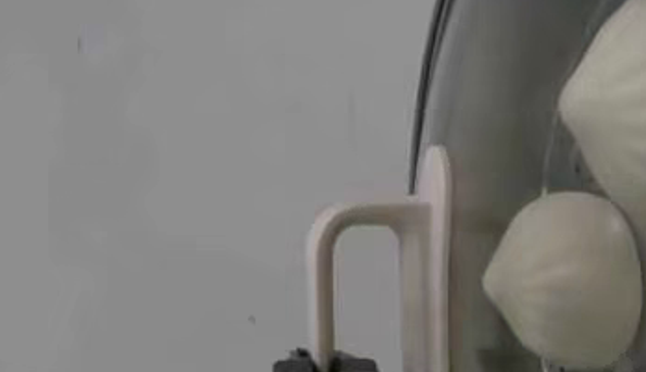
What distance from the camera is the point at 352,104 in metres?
0.510

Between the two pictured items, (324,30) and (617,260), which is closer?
(617,260)

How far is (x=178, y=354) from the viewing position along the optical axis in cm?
50.6

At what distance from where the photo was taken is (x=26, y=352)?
1.621ft

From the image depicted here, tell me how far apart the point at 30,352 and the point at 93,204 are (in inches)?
5.43

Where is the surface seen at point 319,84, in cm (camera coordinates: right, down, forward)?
(-0.4, -8.3, 50.8)

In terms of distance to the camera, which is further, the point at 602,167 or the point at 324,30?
the point at 324,30

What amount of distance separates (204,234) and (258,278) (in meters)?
0.059

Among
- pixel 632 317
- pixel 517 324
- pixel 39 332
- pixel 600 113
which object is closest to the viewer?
pixel 600 113

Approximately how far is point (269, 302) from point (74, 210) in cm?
18.0

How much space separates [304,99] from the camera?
1.665 feet

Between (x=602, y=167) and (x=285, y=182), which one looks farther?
(x=285, y=182)

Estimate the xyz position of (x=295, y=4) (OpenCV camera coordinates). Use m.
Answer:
(-0.024, -0.148, 0.507)

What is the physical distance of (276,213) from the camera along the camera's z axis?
508 mm

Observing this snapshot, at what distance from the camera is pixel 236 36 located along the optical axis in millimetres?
504

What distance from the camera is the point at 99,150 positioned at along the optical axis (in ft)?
1.631

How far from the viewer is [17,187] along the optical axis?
49.2cm

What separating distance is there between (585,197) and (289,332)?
30.9cm

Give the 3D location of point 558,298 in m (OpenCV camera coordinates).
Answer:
(0.095, 0.046, 0.250)

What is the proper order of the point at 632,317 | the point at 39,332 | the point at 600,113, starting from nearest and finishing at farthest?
the point at 600,113 < the point at 632,317 < the point at 39,332

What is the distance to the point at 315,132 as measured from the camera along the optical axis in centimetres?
50.9

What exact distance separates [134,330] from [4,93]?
224mm

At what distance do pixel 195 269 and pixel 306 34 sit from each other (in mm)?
215
